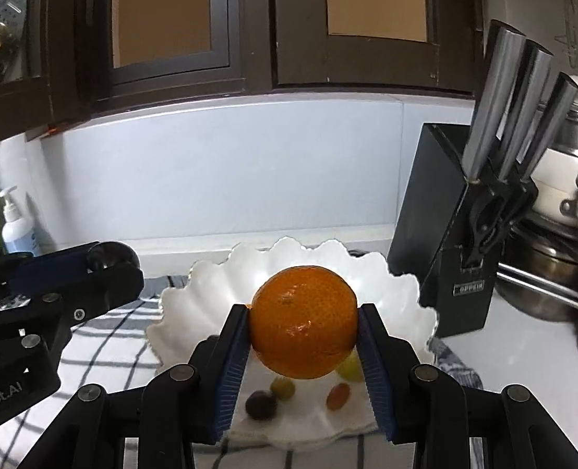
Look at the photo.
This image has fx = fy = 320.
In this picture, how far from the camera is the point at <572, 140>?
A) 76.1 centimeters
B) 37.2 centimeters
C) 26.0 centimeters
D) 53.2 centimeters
C
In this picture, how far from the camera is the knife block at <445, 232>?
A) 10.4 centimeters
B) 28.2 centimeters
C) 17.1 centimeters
B
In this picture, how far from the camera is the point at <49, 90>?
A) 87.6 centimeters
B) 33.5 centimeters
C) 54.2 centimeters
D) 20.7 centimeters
B
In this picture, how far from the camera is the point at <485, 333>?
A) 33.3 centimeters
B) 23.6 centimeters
A
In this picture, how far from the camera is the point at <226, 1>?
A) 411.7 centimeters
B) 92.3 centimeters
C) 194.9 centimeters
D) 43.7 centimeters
D
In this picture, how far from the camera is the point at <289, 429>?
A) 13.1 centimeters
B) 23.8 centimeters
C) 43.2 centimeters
B
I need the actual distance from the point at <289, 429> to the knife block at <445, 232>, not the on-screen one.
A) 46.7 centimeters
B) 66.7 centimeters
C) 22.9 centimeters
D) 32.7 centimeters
C
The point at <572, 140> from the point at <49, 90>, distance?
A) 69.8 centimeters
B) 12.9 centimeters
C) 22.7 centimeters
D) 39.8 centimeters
A
